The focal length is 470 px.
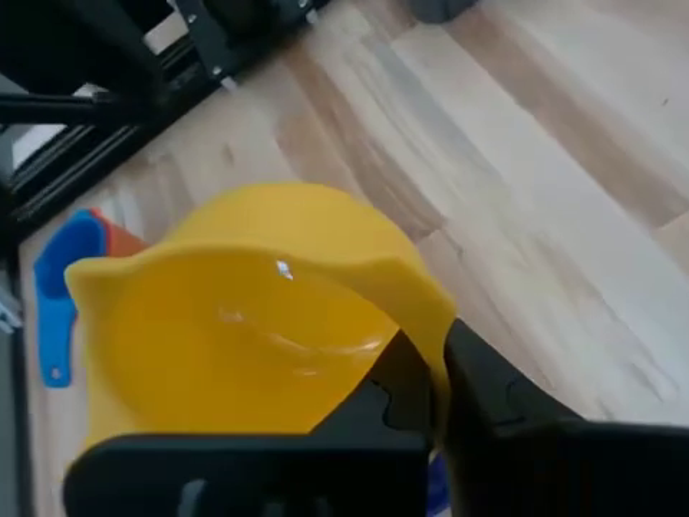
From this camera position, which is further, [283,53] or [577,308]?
[283,53]

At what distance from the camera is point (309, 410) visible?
0.399 feet

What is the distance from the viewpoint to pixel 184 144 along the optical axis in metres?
0.487

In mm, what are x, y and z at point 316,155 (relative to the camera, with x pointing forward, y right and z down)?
(401, -23, -87)

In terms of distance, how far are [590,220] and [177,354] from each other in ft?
0.843

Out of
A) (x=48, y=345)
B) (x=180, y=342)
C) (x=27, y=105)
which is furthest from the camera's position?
(x=27, y=105)

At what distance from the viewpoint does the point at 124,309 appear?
106 mm

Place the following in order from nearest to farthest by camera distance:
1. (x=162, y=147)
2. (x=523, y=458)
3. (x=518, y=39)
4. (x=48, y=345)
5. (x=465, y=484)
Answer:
(x=523, y=458)
(x=465, y=484)
(x=518, y=39)
(x=48, y=345)
(x=162, y=147)

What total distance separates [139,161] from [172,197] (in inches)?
3.15

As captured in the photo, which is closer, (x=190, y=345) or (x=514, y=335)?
(x=190, y=345)

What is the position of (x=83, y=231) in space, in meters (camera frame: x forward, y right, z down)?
(0.416, -0.222, -0.023)

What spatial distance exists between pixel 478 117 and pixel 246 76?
0.256 meters

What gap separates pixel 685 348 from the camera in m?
0.231

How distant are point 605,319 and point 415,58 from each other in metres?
0.262

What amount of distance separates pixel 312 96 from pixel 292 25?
0.278 feet

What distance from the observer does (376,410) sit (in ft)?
0.211

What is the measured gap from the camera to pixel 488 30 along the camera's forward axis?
0.368m

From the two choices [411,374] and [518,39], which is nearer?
[411,374]

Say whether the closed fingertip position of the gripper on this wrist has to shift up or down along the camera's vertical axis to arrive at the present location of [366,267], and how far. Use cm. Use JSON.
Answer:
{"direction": "up", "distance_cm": 1.8}

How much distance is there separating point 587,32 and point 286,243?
34.6cm

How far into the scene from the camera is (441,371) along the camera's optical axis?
0.081 meters

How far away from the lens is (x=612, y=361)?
24.5 centimetres

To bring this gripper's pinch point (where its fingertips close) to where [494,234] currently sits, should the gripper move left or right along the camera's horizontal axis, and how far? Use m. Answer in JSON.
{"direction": "right", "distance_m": 0.081}

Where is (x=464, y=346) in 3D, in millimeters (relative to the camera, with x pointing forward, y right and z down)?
(86, 23, 17)

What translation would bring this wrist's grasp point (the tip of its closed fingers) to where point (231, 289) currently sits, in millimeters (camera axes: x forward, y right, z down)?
(13, -48, -12)

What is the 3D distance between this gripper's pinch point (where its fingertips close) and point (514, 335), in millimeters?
189

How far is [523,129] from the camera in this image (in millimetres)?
322
